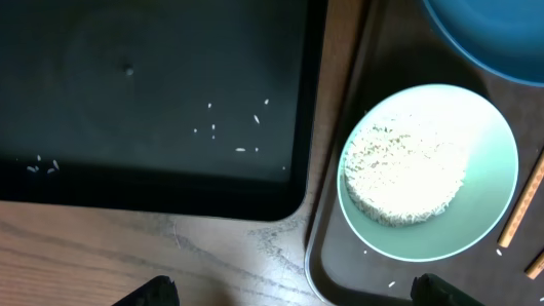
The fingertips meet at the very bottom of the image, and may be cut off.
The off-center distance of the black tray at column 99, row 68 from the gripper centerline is 5.4 inches left.
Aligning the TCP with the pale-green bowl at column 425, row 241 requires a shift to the right.
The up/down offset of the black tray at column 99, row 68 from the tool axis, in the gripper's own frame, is 1.4 inches up.
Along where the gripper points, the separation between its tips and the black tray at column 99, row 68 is 6.9 inches.
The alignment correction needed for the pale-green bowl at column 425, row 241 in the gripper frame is 3.9 inches right and 3.2 inches down.
